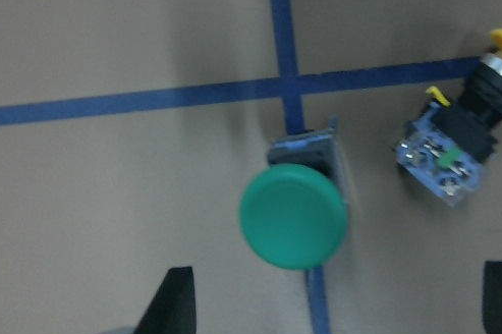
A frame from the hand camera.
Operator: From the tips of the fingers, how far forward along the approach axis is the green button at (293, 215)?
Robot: 0.006 metres
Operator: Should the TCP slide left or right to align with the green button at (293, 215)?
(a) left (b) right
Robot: a
